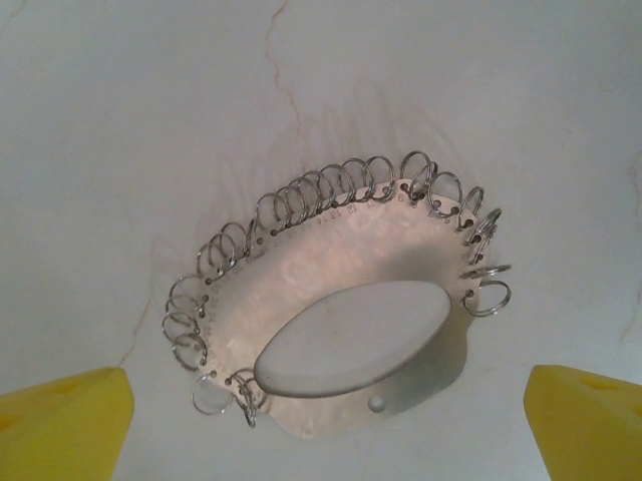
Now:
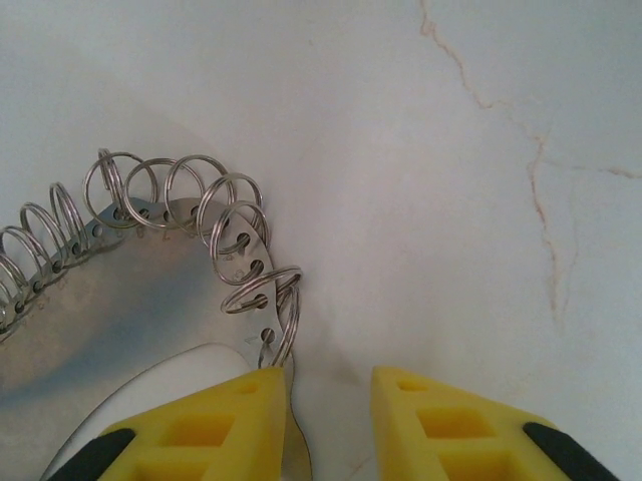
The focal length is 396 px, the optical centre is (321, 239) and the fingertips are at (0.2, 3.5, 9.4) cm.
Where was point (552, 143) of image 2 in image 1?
out of view
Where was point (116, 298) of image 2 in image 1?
[385, 233]
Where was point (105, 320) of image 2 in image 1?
[373, 243]
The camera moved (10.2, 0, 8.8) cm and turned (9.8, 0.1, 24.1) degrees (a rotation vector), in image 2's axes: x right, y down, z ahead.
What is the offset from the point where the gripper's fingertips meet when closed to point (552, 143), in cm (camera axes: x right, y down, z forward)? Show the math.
Match in image 1: out of view, so can't triangulate
Estimated depth: about 9.8 cm
Right of the camera = (x - centre x) * depth / focal length = (552 - 321) * 9.8 / 396 = 5.7 cm
Down from the camera = (y - centre y) * depth / focal length = (143 - 239) * 9.8 / 396 = -2.4 cm
Offset = (right, down, depth) - fingertips = (5.7, -2.4, 9.8) - (0.2, 3.5, 9.4) = (5.5, -5.9, 0.4) cm
Between the fingers? no
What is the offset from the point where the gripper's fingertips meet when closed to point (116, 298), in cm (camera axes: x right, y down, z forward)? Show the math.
Match in image 1: (385, 233)
Lens distortion: small
With the camera's turn undone = (385, 233) rotated by (-9.8, -0.1, -24.1) degrees = (391, 273)
Disparity in x = 391 - 116 = 275 px
Pixels from centre = 391 - 321 = 70 px
Depth = (focal length * move right - pixels from centre * move ahead) / disparity = (396 * 10.2 - 70 * 8.8) / 275 = (4039.2 - 616) / 275 = 3423.2 / 275 = 12.4 cm
Right of the camera = (x - centre x) * depth / focal length = (116 - 321) * 12.4 / 396 = -6.4 cm
Down from the camera = (y - centre y) * depth / focal length = (298 - 239) * 12.4 / 396 = 1.8 cm
Offset = (right, down, depth) - fingertips = (-6.4, 1.8, 12.4) - (0.2, 3.5, 9.4) = (-6.6, -1.7, 3.0) cm
Between the fingers? no
